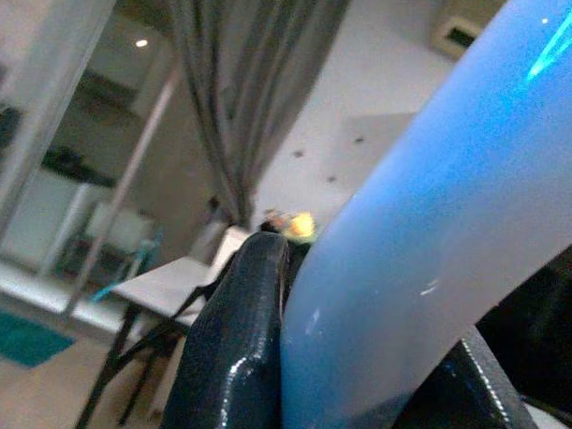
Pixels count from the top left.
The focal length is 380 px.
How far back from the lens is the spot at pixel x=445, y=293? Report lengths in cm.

That's 6.0cm.

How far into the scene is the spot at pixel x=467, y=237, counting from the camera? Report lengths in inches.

The camera is 2.3in from the spot at pixel x=467, y=237.

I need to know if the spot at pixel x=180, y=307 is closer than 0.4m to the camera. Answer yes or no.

No.

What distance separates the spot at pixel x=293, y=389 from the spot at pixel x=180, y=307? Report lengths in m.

It's about 0.849m.

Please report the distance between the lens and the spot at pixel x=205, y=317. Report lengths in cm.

Roughly 6.6cm from the viewpoint.

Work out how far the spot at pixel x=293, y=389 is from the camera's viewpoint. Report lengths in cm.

Somewhere near 5.9cm.

